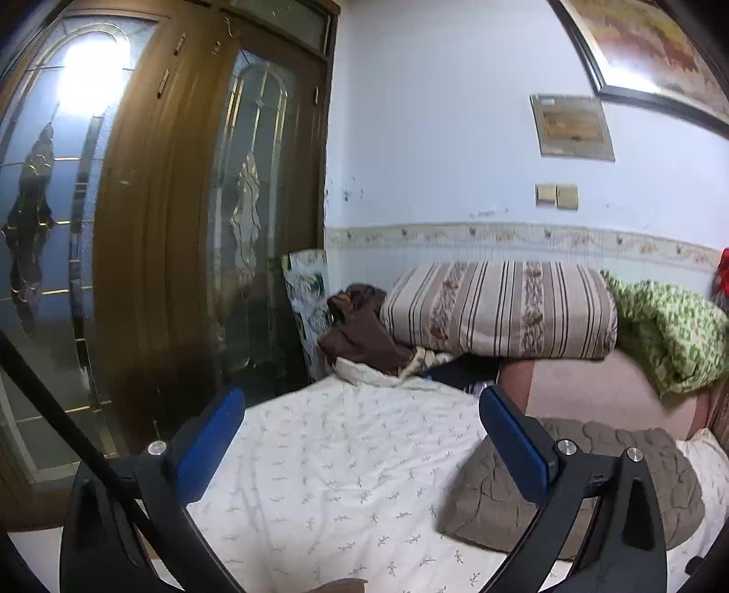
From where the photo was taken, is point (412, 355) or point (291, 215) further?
point (291, 215)

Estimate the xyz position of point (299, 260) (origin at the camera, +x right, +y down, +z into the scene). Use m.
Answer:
(-0.261, -0.187, 1.129)

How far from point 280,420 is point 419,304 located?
535 mm

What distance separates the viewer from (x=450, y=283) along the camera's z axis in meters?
0.904

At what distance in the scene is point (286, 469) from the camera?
1.529ft

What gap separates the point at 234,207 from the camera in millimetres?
939

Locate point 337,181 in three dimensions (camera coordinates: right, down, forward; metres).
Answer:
(-0.129, -0.627, 1.319)

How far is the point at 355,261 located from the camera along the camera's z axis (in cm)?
133.6

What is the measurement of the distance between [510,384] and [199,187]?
1.179 meters

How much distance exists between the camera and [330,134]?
124.4 cm

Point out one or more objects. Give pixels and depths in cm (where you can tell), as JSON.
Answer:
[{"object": "garment", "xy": [497, 502], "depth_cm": 29.2}, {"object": "striped folded quilt", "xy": [501, 310], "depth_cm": 73.9}, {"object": "sheet", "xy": [342, 456], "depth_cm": 52.9}, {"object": "wooden glass-panelled door", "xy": [160, 228]}, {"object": "green patterned blanket", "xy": [670, 329]}]

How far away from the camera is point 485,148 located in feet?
3.010

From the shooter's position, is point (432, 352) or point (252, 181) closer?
point (432, 352)

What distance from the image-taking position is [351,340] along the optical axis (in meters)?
0.939

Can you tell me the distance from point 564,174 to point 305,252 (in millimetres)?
1098

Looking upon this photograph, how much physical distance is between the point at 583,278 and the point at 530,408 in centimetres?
43.4

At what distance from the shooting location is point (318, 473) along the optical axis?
1.526 ft

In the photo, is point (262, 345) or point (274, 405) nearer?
point (274, 405)
